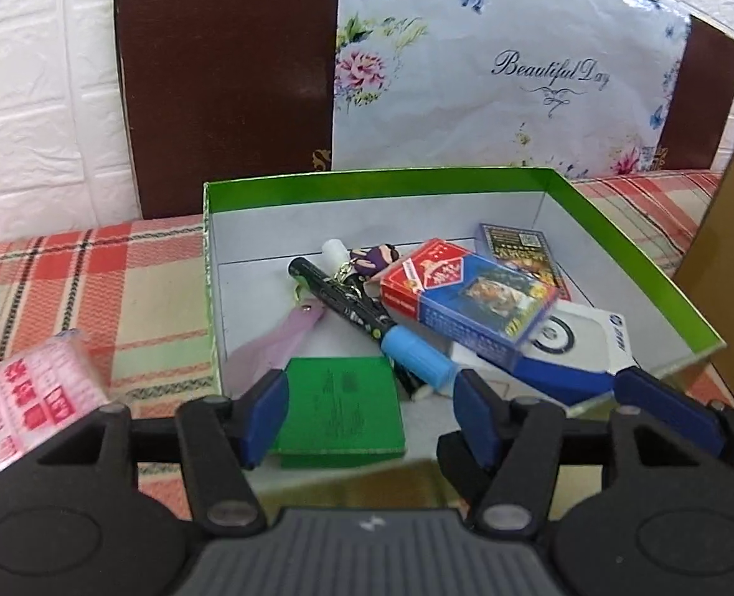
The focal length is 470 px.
camera-nearest of the spot at pixel (x=250, y=460) and the spot at pixel (x=101, y=195):
the spot at pixel (x=250, y=460)
depth reading for the spot at pixel (x=582, y=186):
49 centimetres
nearest to cam (the spot at pixel (x=499, y=478)|the spot at pixel (x=431, y=53)):
the spot at pixel (x=499, y=478)
